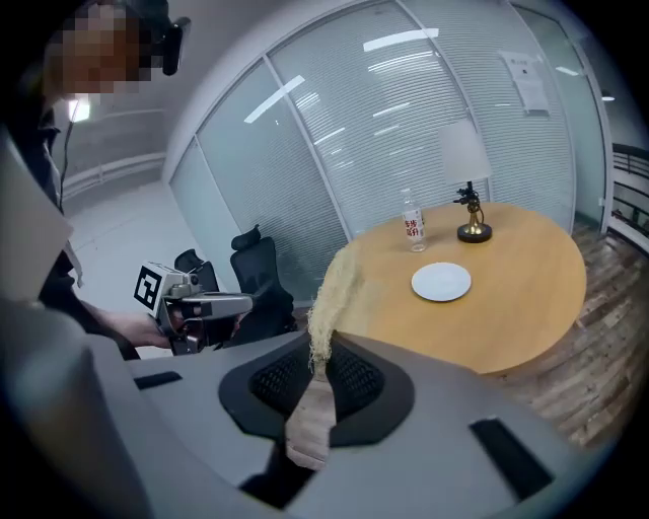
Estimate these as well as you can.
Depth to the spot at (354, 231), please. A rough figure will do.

Around 116 cm.

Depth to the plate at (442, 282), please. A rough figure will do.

Around 34 cm.

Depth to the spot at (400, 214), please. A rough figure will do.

Around 99 cm.

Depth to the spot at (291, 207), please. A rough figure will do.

Around 126 cm.

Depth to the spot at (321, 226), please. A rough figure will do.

Around 126 cm.

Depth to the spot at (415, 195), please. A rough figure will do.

Around 90 cm.

